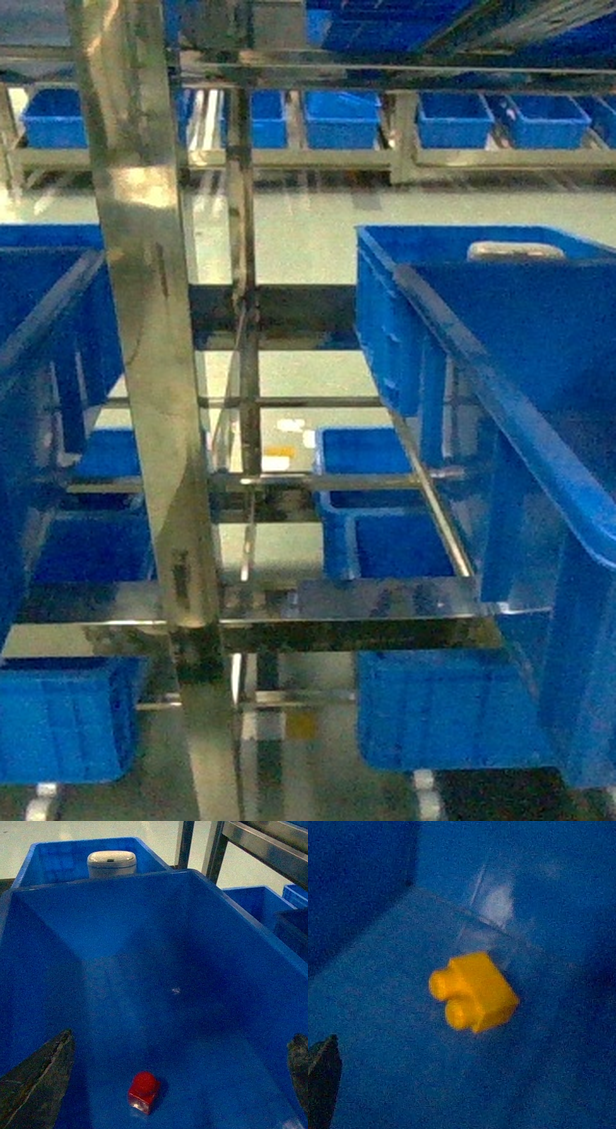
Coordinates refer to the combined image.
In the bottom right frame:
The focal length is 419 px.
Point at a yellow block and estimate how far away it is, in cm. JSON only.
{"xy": [475, 994], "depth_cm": 34.8}
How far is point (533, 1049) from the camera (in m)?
0.361
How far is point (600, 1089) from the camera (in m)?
0.350
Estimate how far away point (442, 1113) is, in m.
0.304
